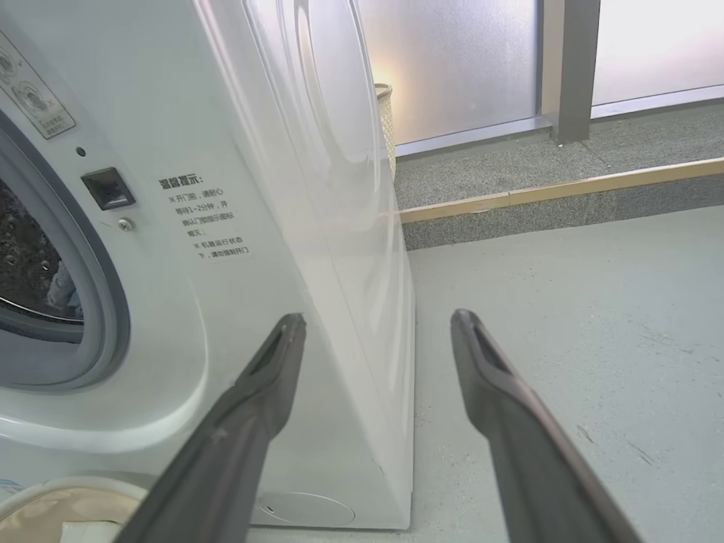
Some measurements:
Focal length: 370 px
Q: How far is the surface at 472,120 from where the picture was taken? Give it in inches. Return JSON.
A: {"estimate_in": 44.6}
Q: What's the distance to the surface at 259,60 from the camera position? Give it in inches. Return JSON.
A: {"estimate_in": 7.5}
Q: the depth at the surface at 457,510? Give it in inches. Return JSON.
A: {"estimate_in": 18.7}
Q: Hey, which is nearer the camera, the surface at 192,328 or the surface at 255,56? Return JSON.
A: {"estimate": "surface at 255,56"}
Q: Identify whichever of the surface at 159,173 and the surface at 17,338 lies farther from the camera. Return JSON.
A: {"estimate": "surface at 17,338"}
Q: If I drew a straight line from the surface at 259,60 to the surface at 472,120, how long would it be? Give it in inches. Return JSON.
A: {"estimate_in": 42.6}
